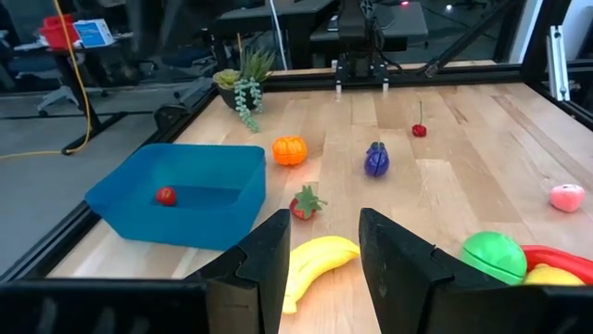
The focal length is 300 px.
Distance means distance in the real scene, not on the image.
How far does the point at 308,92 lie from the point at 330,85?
0.055m

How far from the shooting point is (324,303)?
0.269 metres

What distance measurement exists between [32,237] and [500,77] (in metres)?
2.160

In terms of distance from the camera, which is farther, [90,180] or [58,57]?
[58,57]

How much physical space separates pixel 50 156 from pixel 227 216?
9.136 feet

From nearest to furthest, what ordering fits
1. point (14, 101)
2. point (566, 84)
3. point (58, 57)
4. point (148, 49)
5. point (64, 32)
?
point (148, 49) → point (566, 84) → point (64, 32) → point (58, 57) → point (14, 101)

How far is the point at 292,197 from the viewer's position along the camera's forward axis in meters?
0.399

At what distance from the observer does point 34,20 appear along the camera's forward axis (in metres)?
2.504

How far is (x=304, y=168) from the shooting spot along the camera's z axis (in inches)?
17.87

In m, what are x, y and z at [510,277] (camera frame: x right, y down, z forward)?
(0.168, 0.086, 0.236)

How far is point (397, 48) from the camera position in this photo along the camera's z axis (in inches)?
35.19

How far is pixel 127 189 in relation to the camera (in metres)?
0.389

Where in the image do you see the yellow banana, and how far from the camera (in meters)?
(319,260), 0.278 meters

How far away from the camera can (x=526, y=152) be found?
0.434 metres

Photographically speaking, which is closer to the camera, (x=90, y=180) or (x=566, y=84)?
(x=566, y=84)

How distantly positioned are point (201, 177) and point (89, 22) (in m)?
2.065

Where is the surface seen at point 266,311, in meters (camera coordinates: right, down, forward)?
(-0.008, 0.032, 0.069)

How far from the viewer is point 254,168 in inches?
15.88
